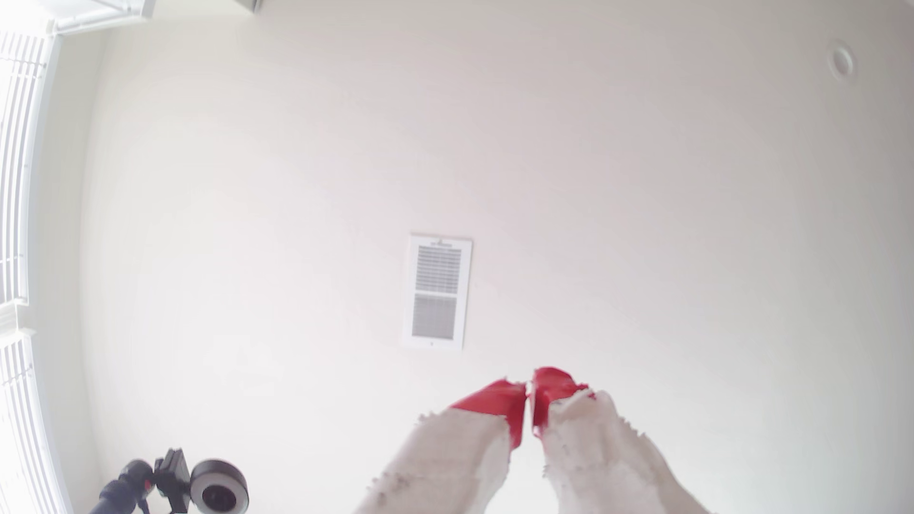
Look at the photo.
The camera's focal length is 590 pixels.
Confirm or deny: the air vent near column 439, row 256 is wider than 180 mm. nope
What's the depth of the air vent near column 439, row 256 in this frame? 40.8 in
